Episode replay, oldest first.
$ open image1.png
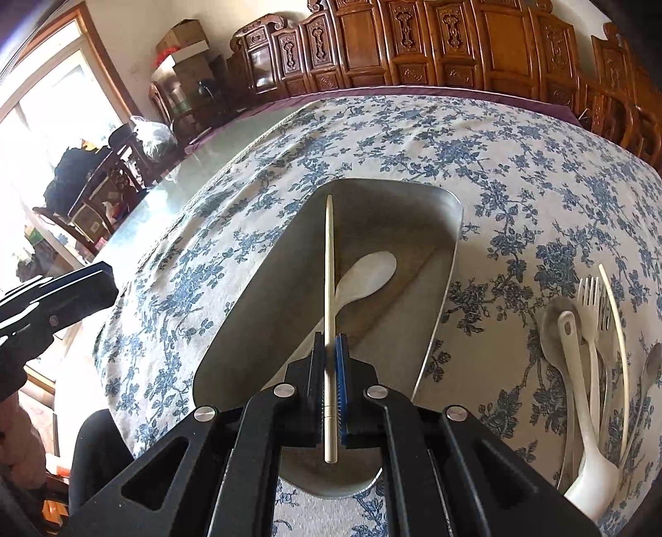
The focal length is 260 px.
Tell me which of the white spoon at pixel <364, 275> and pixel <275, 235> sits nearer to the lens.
the white spoon at pixel <364, 275>
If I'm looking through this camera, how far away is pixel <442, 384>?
5.7 inches
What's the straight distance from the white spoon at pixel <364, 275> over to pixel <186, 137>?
68.9 inches
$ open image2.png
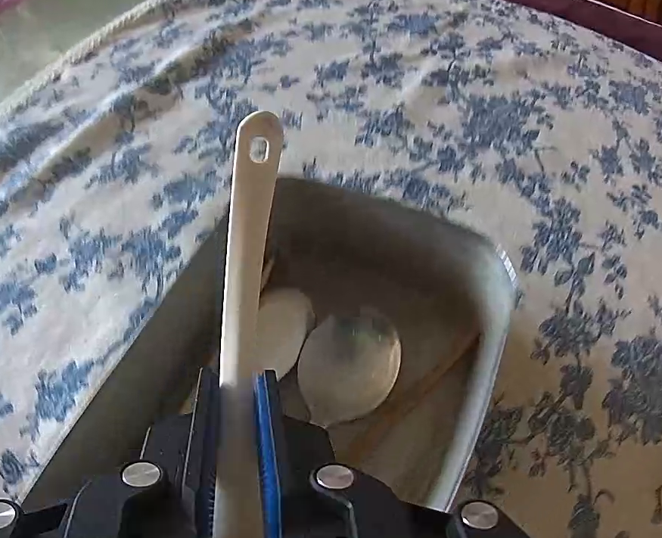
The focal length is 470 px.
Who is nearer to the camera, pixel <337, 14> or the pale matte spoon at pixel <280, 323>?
the pale matte spoon at pixel <280, 323>
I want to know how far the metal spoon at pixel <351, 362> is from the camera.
7.7 inches
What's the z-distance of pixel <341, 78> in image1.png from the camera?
40.9 inches
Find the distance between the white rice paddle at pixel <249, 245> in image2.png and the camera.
5.5 inches
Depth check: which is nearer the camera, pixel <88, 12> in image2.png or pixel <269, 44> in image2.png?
pixel <269, 44> in image2.png
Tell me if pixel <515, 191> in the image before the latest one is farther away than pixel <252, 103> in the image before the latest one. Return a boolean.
false
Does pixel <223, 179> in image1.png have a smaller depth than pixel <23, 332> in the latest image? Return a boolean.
false
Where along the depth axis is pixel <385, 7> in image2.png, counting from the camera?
17.6 inches
